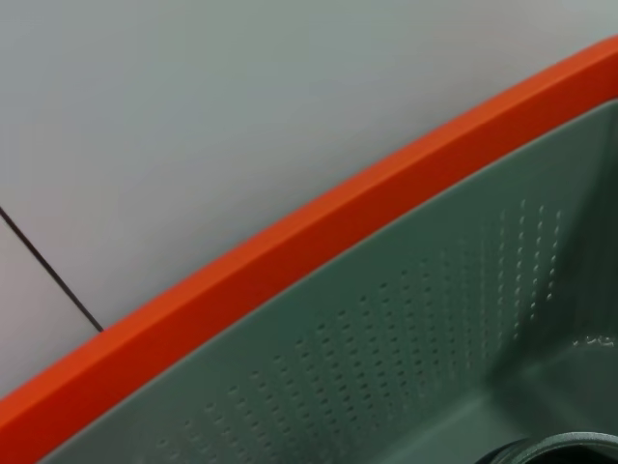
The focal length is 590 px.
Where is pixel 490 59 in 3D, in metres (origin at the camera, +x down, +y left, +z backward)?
(-0.070, -0.075, -0.236)

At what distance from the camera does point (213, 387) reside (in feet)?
0.686

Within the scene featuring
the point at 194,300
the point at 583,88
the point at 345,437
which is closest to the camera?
the point at 194,300

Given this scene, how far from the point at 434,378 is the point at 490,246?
8.4 cm

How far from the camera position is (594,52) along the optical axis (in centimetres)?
21.6

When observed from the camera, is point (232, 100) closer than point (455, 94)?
Yes

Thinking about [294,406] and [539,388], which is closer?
[294,406]

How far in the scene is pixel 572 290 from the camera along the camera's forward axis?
30.7cm

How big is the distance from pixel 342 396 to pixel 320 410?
0.012m

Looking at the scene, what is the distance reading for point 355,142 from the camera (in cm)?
23.1

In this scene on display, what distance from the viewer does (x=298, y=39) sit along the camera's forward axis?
19.3 cm

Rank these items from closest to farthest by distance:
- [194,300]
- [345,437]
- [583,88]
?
[194,300], [583,88], [345,437]

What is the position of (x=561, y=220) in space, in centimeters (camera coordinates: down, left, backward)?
(-0.7, -11.6, -26.6)

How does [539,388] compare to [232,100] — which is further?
[539,388]

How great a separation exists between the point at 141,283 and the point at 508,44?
0.564 ft

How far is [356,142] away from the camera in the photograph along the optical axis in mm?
231

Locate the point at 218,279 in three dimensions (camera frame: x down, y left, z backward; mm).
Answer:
(14, 26, -184)

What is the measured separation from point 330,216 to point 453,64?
0.085m

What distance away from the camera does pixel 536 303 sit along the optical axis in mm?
303

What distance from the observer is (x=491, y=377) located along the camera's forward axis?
32.7 centimetres

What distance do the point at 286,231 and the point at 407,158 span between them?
49mm

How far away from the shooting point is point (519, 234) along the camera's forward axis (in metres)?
0.257

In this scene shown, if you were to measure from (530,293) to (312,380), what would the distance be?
0.126 metres
